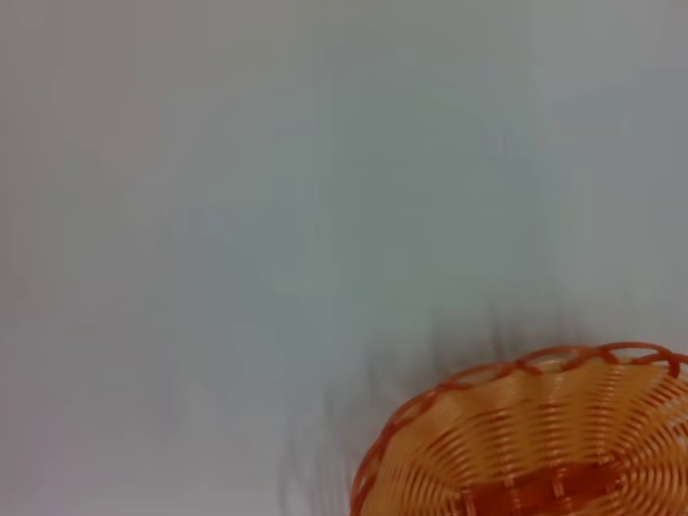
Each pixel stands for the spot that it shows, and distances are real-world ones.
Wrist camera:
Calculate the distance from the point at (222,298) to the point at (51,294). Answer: ~3.1 inches
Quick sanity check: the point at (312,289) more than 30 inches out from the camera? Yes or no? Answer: No
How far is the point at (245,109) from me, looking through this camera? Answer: I'd say 11.9 inches.
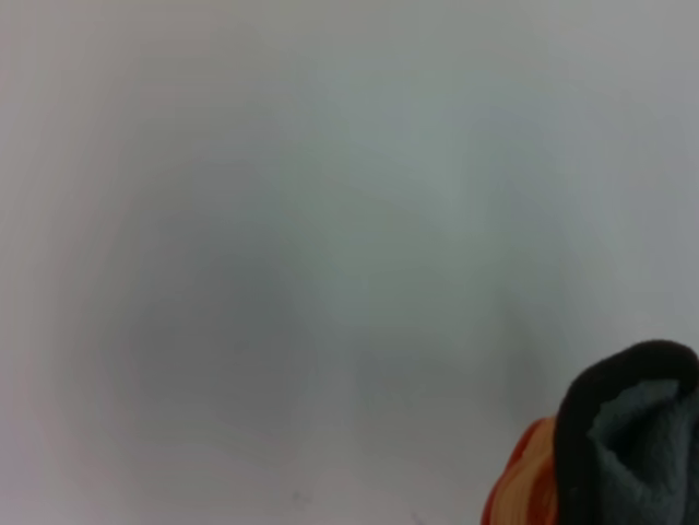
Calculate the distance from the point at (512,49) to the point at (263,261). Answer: ~5.7 inches
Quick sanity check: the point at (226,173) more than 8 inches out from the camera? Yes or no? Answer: Yes
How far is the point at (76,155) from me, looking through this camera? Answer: I'd say 10.2 inches.
